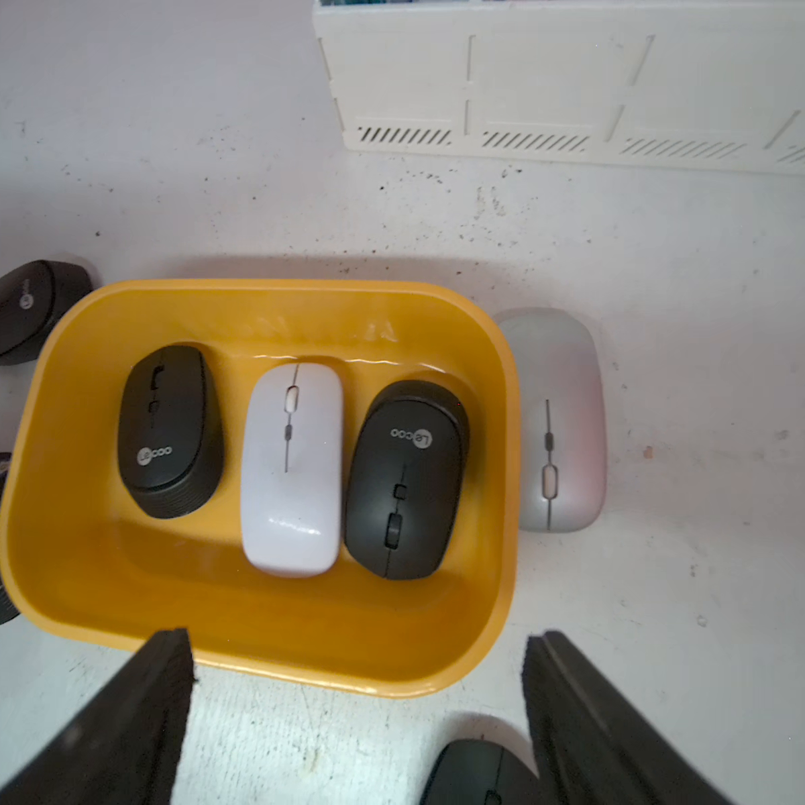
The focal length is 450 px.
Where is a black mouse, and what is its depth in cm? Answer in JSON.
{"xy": [412, 443], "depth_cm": 23.2}
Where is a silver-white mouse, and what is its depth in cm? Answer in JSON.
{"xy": [551, 342], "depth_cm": 24.8}
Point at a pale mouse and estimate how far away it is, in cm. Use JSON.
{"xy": [291, 459], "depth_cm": 24.4}
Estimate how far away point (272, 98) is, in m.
0.34
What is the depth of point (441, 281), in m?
0.28
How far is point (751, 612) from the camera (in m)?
0.22
